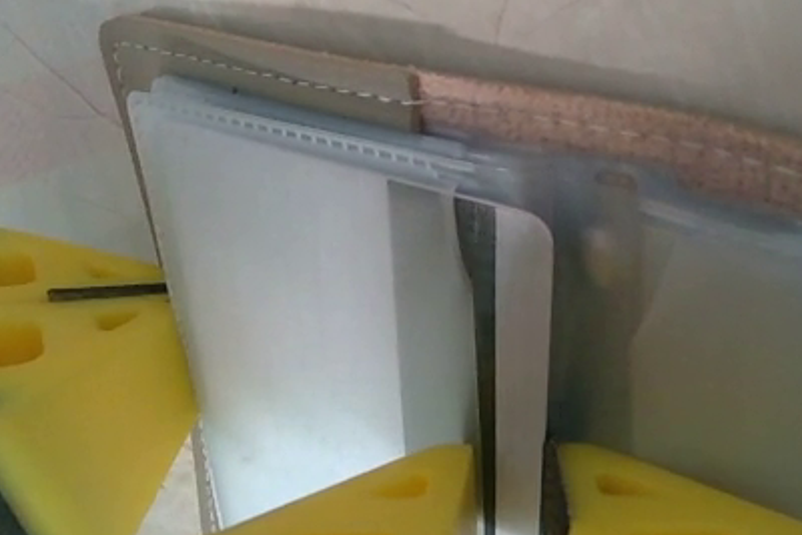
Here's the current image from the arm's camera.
[request] The silver-grey credit card at [520, 307] within 1 centimetre of the fingers' ends? Write 1 for yes and 0 for no.
[reply] 0
